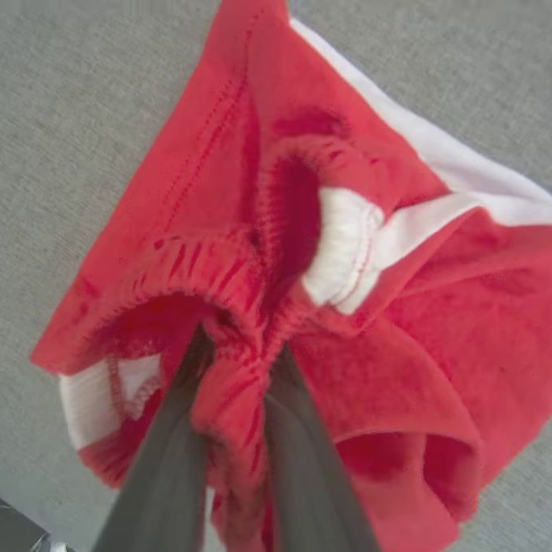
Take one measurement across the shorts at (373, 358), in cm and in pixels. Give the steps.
Real size ≈ 17.0 cm
Endpoints: (120, 201), (522, 450)
Apparent size = √((522 − 120)² + (450 − 201)²) = 473 px
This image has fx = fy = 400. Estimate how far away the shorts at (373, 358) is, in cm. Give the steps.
Distance = focal length × real size ÷ apparent size = 400 × 17.0 ÷ 473 = 14.4 cm
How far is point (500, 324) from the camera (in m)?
0.133
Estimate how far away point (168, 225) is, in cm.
14.9
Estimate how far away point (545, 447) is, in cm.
14.2
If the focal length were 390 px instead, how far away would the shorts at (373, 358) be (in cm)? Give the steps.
Distance = focal length × real size ÷ apparent size = 390 × 17.0 ÷ 473 = 14.0 cm
